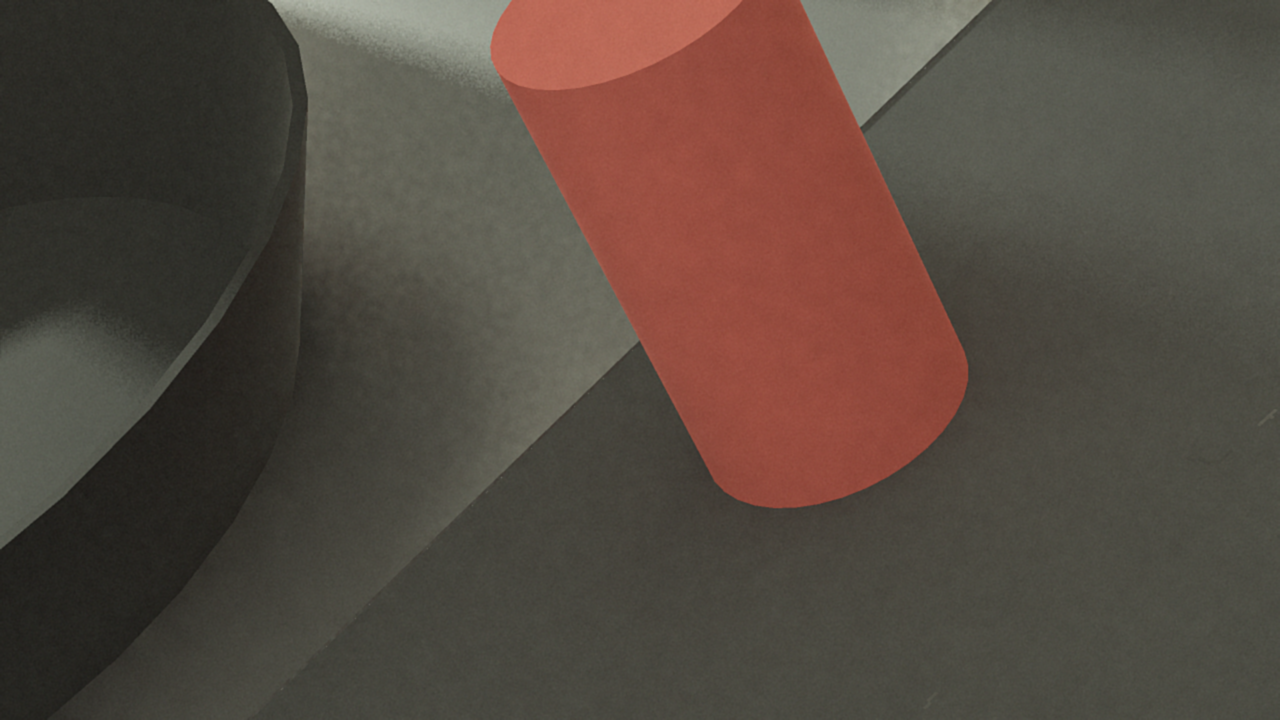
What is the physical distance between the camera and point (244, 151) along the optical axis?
67.8 centimetres

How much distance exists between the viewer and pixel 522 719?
0.54 meters

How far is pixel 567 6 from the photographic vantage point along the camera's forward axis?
532 millimetres

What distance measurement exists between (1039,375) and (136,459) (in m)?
0.14

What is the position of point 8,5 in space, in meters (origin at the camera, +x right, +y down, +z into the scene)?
(-0.128, -0.072, 0.726)

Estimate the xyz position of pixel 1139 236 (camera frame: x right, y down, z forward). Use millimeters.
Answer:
(80, -20, 575)

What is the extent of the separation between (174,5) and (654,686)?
0.22 metres

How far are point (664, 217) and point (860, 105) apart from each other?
123 mm

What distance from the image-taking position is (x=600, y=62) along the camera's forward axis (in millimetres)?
515

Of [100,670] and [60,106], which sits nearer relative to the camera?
[100,670]

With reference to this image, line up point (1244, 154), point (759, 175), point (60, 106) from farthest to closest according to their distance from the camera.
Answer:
point (60, 106), point (1244, 154), point (759, 175)

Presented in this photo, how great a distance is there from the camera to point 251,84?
67.0cm

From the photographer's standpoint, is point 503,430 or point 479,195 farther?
point 479,195

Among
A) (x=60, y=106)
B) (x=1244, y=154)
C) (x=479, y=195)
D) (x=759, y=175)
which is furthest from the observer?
(x=60, y=106)

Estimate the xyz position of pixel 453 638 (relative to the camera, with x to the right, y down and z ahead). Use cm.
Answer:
(-3.0, 4.4, 56.8)

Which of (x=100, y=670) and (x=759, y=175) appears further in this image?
(x=100, y=670)

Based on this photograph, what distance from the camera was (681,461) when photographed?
0.58 meters

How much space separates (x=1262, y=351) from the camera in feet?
1.77

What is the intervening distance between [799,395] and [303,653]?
97 millimetres

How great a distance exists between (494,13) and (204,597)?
16.8 cm

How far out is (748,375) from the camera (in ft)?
1.77

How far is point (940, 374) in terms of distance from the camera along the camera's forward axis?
0.56 m
